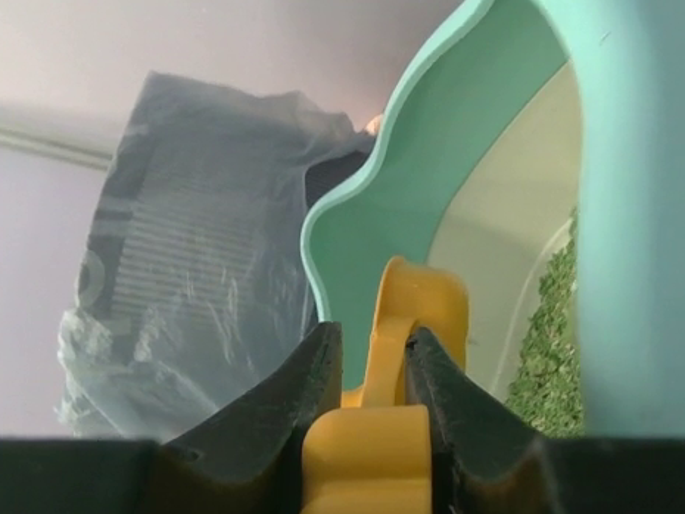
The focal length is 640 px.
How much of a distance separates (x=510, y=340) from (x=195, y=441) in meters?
0.372

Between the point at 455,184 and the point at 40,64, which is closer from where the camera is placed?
the point at 455,184

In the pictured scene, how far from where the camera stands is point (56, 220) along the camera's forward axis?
97.9 centimetres

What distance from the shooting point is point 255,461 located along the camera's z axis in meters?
0.071

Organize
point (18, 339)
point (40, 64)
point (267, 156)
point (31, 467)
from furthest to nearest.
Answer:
1. point (18, 339)
2. point (40, 64)
3. point (267, 156)
4. point (31, 467)

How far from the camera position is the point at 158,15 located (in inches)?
26.35

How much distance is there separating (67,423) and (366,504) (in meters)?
0.439

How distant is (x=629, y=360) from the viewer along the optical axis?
4.52 inches

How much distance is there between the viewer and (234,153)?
0.454m

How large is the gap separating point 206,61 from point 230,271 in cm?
40.9

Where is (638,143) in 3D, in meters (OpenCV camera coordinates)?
(0.062, -0.024, 0.129)

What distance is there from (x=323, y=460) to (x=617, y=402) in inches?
2.34

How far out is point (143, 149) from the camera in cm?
42.7

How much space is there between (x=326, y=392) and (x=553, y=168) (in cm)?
30.1

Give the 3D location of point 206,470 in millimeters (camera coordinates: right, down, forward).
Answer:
(-14, 22, 65)

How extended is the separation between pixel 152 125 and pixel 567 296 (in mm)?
295

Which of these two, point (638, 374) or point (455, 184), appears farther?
point (455, 184)

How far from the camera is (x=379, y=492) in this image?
0.082 m

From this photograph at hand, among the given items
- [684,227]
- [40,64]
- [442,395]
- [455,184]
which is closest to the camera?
[442,395]

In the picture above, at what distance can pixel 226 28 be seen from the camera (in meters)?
0.669

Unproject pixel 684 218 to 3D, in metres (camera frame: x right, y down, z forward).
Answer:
(0.069, -0.008, 0.123)

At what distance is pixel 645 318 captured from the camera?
0.117 metres
